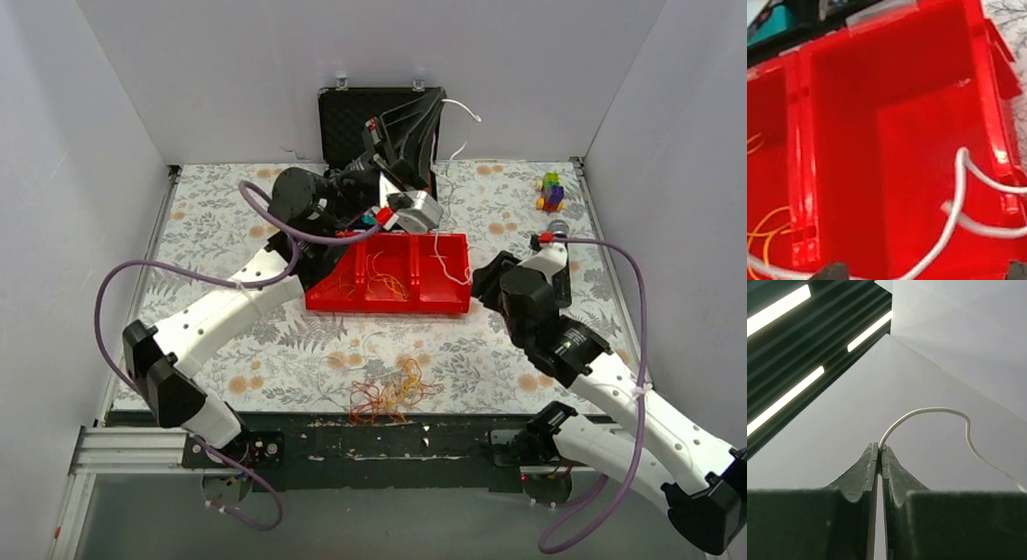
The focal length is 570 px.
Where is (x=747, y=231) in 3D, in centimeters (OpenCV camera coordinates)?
(-10.5, 7.0, 43.5)

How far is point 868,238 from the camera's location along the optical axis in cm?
35.6

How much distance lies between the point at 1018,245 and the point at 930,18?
142 mm

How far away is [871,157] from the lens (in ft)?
1.278

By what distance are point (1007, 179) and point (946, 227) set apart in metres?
0.084

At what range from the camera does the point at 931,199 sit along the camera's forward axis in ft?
1.220

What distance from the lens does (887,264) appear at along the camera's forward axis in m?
0.367

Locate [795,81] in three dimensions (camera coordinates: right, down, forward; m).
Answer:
(-0.055, -0.035, 0.360)

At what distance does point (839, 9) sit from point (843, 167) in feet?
0.418

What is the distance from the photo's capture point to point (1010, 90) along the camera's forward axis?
14.04 inches

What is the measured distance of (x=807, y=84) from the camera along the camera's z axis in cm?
35.4

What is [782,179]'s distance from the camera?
0.438m

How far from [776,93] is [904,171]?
0.099 m

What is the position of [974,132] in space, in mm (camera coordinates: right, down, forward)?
(58, -4, 375)

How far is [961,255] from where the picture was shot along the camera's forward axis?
1.142 ft

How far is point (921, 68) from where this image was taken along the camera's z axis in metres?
0.377

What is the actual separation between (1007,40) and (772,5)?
0.655ft

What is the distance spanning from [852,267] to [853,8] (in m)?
0.189
